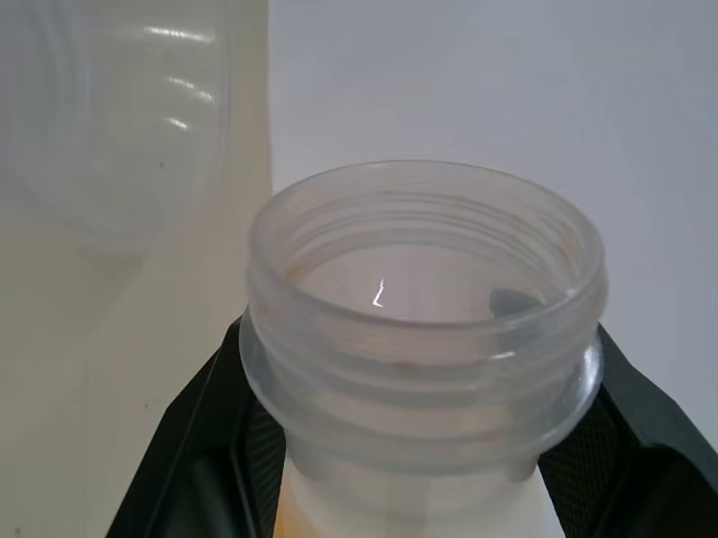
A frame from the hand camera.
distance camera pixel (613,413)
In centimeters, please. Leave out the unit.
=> 6.3
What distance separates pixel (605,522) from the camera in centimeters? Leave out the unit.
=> 6.4
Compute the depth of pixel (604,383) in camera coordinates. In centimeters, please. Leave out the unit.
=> 6.6
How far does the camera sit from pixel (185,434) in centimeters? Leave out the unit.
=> 6.2
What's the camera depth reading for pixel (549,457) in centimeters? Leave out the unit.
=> 7.4
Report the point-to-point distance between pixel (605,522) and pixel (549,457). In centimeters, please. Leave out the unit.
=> 1.2
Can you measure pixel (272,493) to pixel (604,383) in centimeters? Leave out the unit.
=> 5.4
